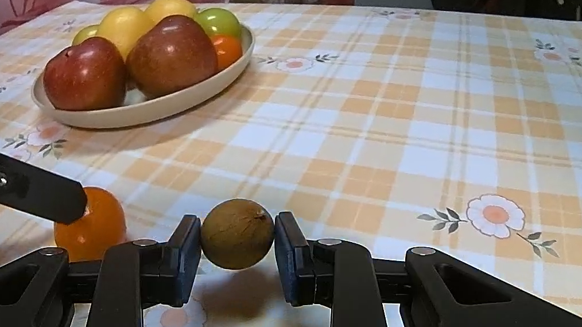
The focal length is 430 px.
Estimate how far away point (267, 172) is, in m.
0.24
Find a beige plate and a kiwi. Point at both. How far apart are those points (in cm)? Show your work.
Beige plate: at (147, 111), depth ≈ 27.9 cm
Kiwi: at (236, 236), depth ≈ 13.4 cm
Offset in the image plane ≈ 7.4 cm
Depth offset = 27.9 − 13.4 = 14.5 cm
Total distance = √(offset in the image plane² + depth offset²) = √(7.4² + 14.5²) = 16.3 cm
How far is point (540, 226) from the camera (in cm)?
16.2
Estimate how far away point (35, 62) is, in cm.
48.1
